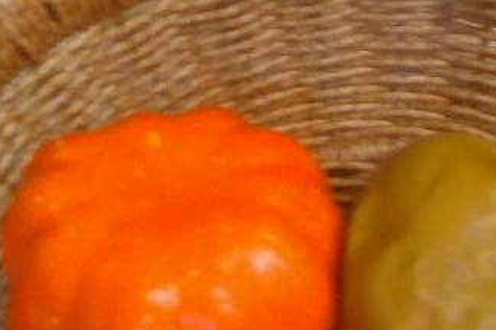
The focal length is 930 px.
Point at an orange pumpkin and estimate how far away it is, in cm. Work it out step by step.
Location: (172, 239)
Endpoints: (8, 279), (339, 257)
Apparent size = sqrt((339 - 8)**2 + (279 - 257)**2) = 332 px
Physical size ~ 7.2 cm
Depth = focal length * physical size / apparent size = 930 * 7.2 / 332 = 20.2 cm
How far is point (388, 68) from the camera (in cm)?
25.5
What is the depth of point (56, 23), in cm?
22.7
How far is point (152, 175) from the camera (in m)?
0.208
